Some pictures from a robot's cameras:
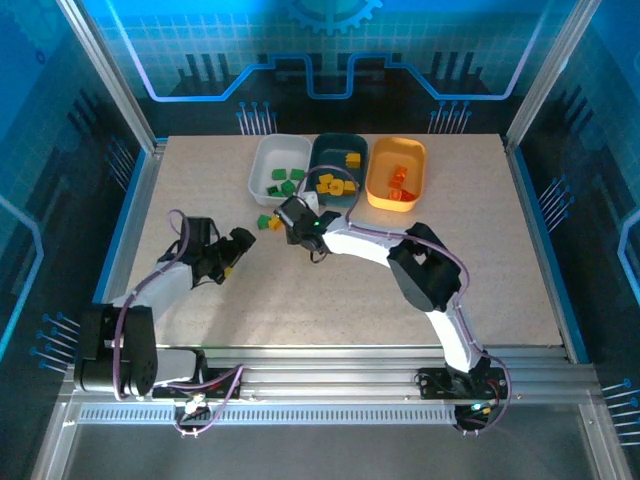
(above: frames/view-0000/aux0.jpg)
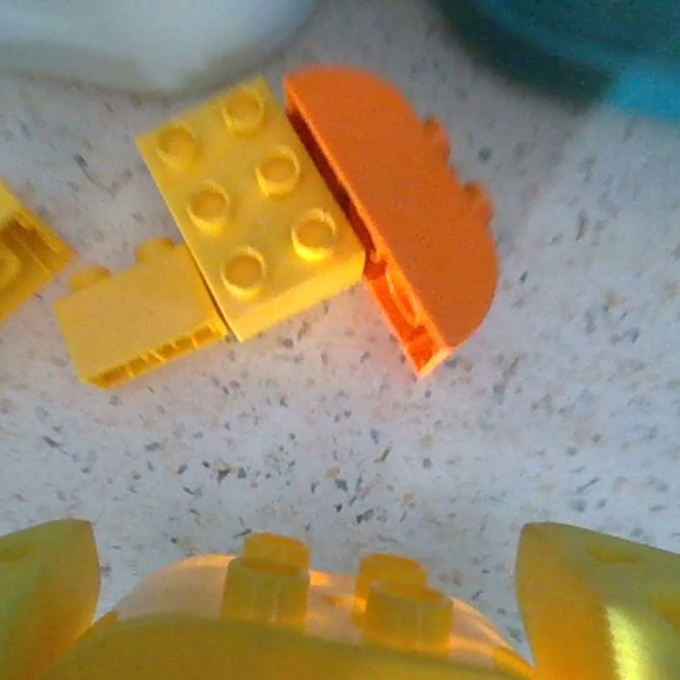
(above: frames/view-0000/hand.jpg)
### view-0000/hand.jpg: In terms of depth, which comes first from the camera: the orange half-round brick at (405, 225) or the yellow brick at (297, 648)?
the yellow brick

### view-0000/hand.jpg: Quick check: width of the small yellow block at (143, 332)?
about 32 millimetres

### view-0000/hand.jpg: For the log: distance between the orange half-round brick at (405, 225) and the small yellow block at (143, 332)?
about 57 millimetres

